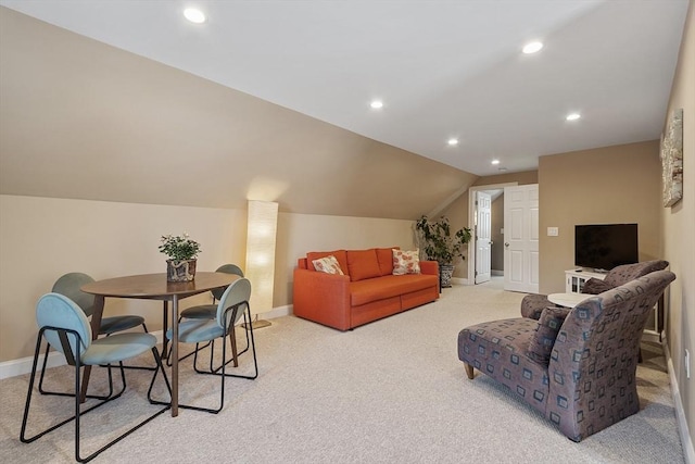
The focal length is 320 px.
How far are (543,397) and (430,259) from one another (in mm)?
5081

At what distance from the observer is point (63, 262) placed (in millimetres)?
2844

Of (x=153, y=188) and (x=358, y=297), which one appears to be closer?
(x=153, y=188)

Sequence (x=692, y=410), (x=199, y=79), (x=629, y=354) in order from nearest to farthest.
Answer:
1. (x=692, y=410)
2. (x=629, y=354)
3. (x=199, y=79)

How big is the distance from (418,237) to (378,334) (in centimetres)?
380

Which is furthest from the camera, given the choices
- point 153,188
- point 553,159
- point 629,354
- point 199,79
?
point 553,159

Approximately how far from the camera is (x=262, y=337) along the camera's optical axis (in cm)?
352

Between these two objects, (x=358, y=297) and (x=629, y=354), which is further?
(x=358, y=297)

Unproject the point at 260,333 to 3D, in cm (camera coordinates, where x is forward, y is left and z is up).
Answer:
(366, 101, -117)

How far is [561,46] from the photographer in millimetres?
2117

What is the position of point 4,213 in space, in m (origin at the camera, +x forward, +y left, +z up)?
(2.58, 2.79, 0.15)

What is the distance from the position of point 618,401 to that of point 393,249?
12.6 ft

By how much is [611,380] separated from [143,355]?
3.73m

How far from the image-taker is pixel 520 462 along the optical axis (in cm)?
163

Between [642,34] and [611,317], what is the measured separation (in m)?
1.80

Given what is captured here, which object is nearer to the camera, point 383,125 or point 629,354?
point 629,354

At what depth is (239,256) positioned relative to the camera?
4059 millimetres

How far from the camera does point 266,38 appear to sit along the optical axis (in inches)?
79.2

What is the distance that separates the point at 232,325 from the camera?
2379mm

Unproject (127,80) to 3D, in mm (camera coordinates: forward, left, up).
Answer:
(2318, 1612, 1106)

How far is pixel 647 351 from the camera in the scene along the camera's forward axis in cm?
316

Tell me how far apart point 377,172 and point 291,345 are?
9.19 feet

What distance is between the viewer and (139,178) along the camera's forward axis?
9.94 ft
